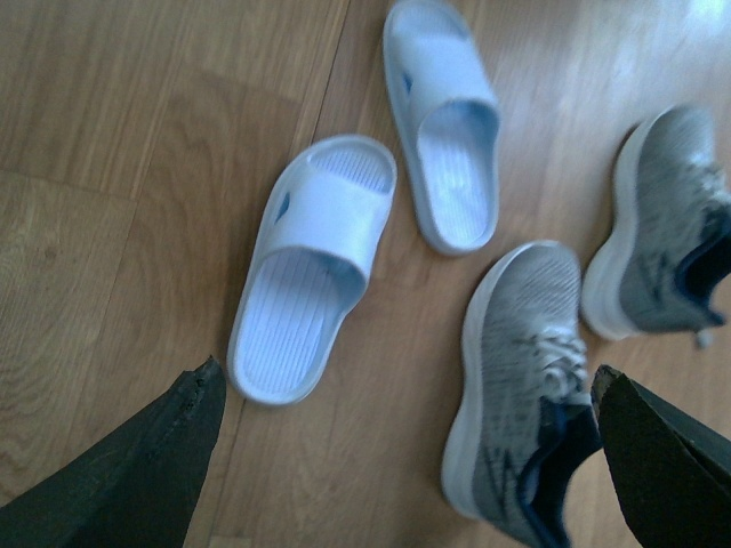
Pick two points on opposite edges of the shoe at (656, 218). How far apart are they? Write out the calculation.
Real size ~ 21.2 cm
Edges: (656, 118), (656, 332)
Size in the image = 332 - 118 = 214 px
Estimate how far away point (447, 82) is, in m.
0.359
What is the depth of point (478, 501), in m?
0.378
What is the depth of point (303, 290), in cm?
36.7
